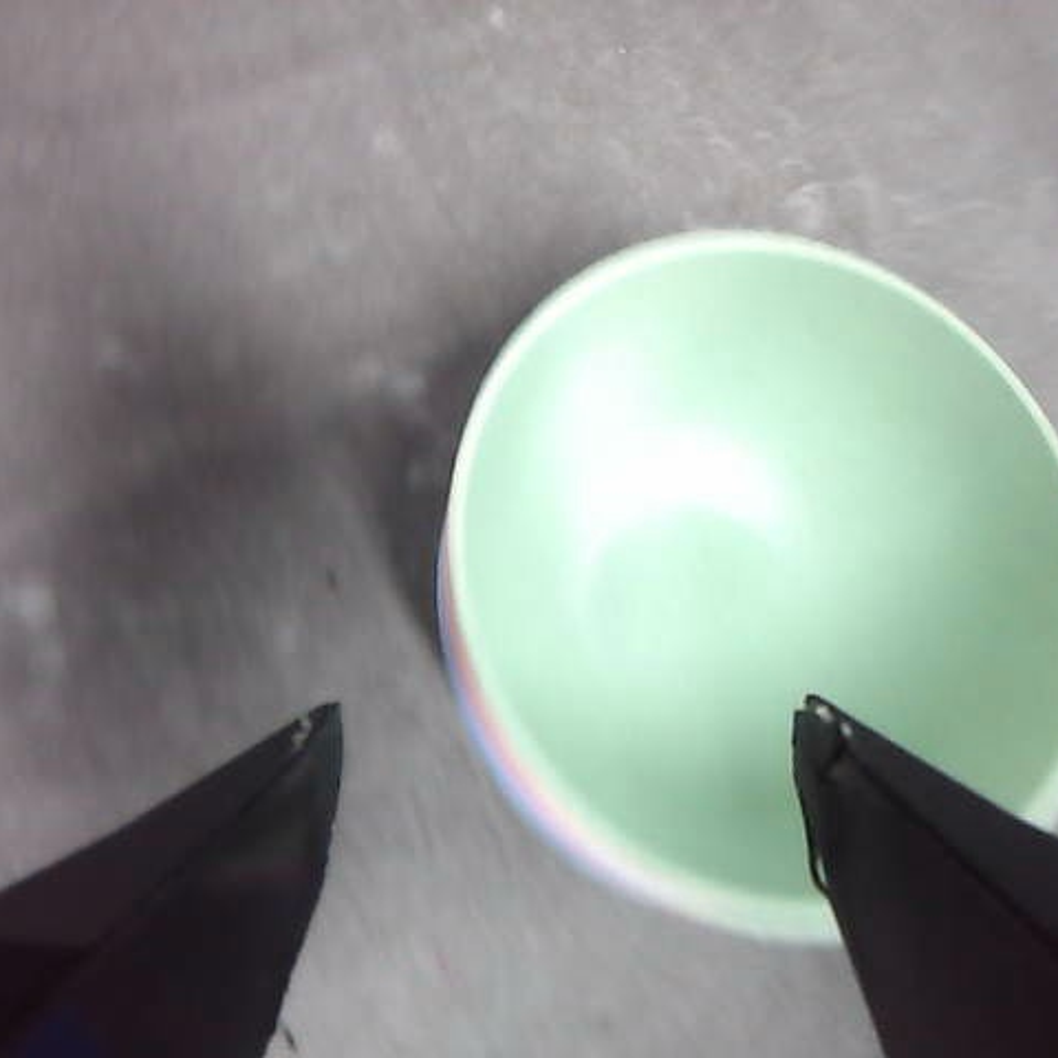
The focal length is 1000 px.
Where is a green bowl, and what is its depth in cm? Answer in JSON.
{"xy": [754, 483], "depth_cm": 30.7}
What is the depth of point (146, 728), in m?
0.281
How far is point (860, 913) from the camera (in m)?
0.111
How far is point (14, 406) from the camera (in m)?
0.303
